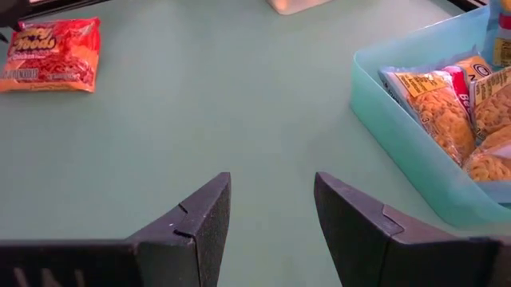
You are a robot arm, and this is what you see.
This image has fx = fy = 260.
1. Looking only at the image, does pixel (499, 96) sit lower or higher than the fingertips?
In the image, pixel (499, 96) appears higher than the fingertips.
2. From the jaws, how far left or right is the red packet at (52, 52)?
29.4 centimeters left or so.
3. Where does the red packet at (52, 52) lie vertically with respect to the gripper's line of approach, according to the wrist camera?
Target offset 4.9 centimeters up.
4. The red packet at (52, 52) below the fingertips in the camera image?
No.
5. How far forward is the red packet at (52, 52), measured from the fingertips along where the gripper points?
Around 28.8 centimeters to go.
